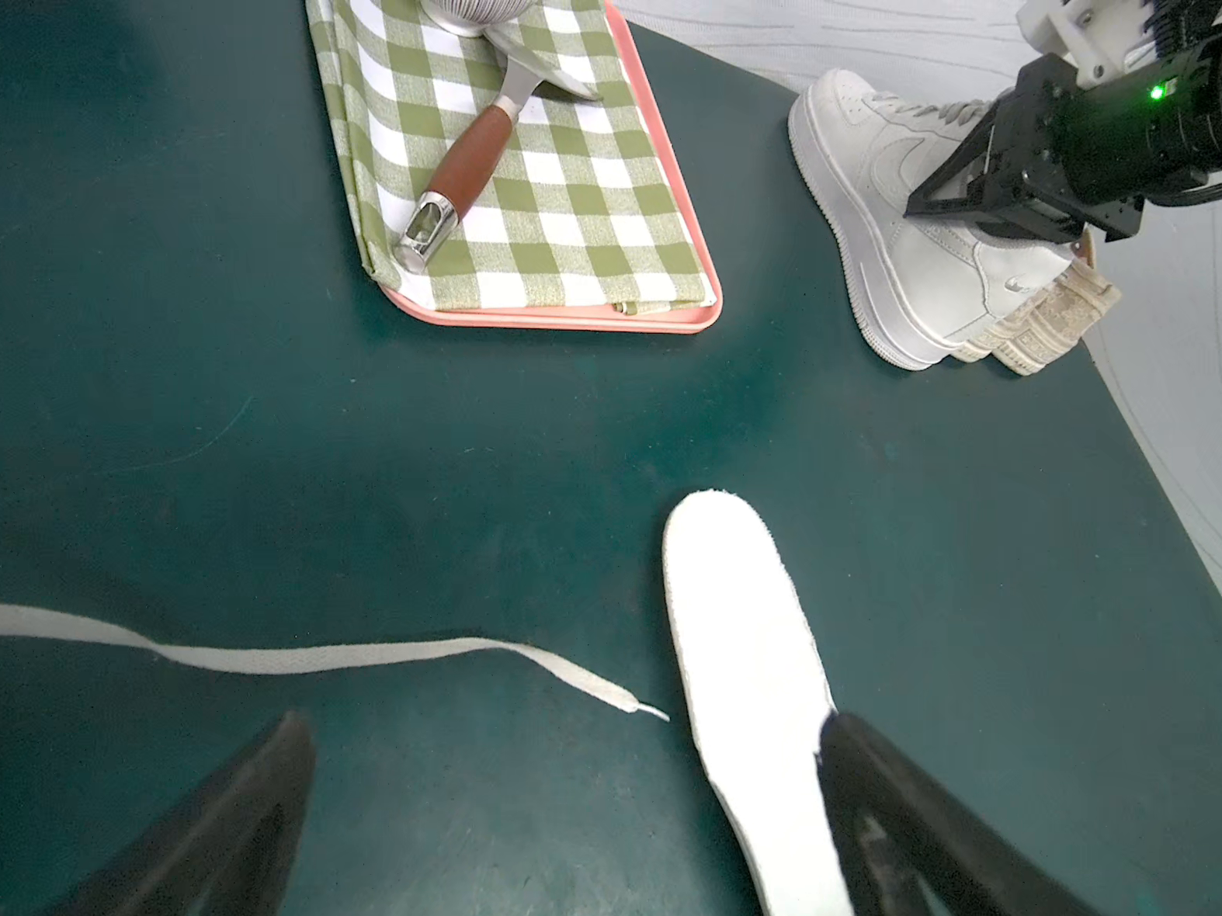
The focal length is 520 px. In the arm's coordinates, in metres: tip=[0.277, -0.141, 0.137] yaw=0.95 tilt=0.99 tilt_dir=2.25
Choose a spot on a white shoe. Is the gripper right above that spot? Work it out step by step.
White shoe: at (935, 279)
Spot straight below the gripper: (447, 742)
Offset right in the image: about 0.300 m
Offset up in the image: about 0.268 m
Image right, in the arm's axes = (cos(yaw), sin(yaw)) = (cos(0.95), sin(0.95)) = (0.582, 0.813)
Image up, in the arm's axes = (-sin(yaw), cos(yaw)) = (-0.813, 0.582)
Move = offset right * image right + offset up * image up = 0.300 * (0.582, 0.813) + 0.268 * (-0.813, 0.582) = (-0.043, 0.400) m
Target = tip + move = (0.277, -0.141) + (-0.043, 0.400) = (0.234, 0.259) m
Length of the move = sqrt((-0.043)^2 + 0.400^2) = 0.402 m
Lined up (within 0.02 m)? 0.402 >= 0.02, so no
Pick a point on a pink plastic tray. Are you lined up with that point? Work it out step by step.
Pink plastic tray: at (541, 318)
Spot straight below the gripper: (447, 742)
Offset right in the image: about 0.026 m
Offset up in the image: about 0.185 m
Image right, in the arm's axes = (cos(yaw), sin(yaw)) = (cos(0.95), sin(0.95)) = (0.582, 0.813)
Image up, in the arm's axes = (-sin(yaw), cos(yaw)) = (-0.813, 0.582)
Move = offset right * image right + offset up * image up = 0.026 * (0.582, 0.813) + 0.185 * (-0.813, 0.582) = (-0.135, 0.129) m
Target = tip + move = (0.277, -0.141) + (-0.135, 0.129) = (0.142, -0.012) m
Length of the move = sqrt((-0.135)^2 + 0.129^2) = 0.187 m
Lined up (within 0.02 m)? 0.187 >= 0.02, so no
